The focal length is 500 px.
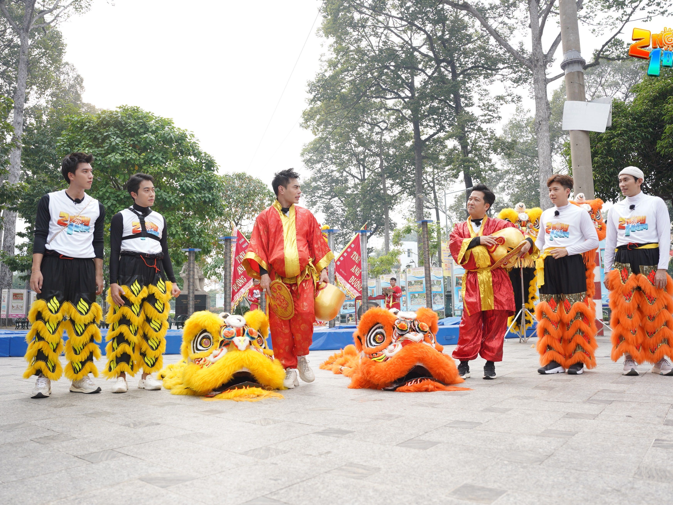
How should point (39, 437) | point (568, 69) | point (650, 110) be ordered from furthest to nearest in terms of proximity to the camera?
point (650, 110) → point (568, 69) → point (39, 437)

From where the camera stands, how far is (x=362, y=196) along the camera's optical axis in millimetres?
32836

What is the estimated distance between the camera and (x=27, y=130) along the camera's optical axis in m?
19.8

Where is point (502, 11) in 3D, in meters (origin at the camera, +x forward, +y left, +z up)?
(19.17, -6.37, 9.23)

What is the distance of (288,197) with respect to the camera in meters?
4.16

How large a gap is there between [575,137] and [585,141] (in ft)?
0.54

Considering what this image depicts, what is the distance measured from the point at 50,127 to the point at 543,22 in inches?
712

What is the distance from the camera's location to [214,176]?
54.4 ft

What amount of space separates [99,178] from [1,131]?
264 inches

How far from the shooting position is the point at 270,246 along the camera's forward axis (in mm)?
4077

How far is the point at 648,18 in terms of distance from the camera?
1516 cm

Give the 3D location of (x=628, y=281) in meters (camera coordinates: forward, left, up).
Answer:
(4.09, -2.39, -0.24)

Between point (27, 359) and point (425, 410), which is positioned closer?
point (425, 410)

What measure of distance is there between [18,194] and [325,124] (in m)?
18.8

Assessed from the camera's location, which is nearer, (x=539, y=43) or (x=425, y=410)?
(x=425, y=410)

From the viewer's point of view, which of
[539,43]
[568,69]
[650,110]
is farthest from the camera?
[539,43]

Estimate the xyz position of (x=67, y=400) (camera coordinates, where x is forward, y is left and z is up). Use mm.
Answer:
(3474, 1857, -1019)

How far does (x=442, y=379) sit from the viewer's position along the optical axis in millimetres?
3764

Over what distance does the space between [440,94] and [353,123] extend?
481 centimetres

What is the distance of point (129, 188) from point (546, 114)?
42.1 feet

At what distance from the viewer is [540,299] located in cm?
457

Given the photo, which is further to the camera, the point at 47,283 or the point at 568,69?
the point at 568,69

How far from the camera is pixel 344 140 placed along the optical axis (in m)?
27.2
